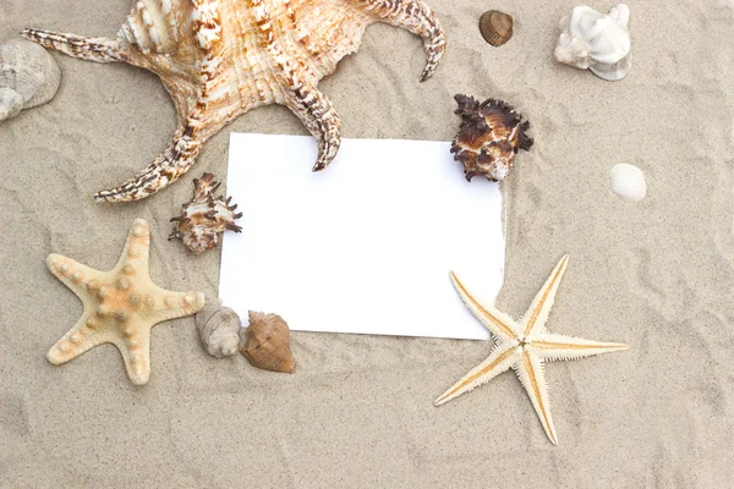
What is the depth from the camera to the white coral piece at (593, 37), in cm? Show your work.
Edge pixels: (554, 48), (631, 47)
Actual span parallel to the image plane ≈ 4.2 cm
Span in pixels = √((631 - 554)² + (48 - 47)²) = 77 px
Focal length ≈ 1250 px
Distance from the camera = focal length × actual span / span in pixels = 1250 × 4.2 / 77 = 68.2 cm
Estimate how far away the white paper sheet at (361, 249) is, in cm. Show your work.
Edge pixels: (222, 237), (505, 237)
Actual span parallel to the image plane ≈ 15.4 cm
Span in pixels = 505 - 222 = 283 px
Distance from the camera = focal length × actual span / span in pixels = 1250 × 15.4 / 283 = 68.0 cm
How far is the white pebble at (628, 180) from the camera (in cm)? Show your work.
Edge pixels: (628, 163), (628, 200)
Actual span parallel to the image plane ≈ 2.0 cm
Span in pixels = 200 - 163 = 37 px
Distance from the camera = focal length × actual span / span in pixels = 1250 × 2.0 / 37 = 67.6 cm
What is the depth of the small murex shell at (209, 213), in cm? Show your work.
Edge pixels: (170, 240), (228, 196)
Actual span parallel to the image plane ≈ 3.9 cm
Span in pixels = √((228 - 170)² + (240 - 196)²) = 73 px
Distance from the camera = focal length × actual span / span in pixels = 1250 × 3.9 / 73 = 66.8 cm
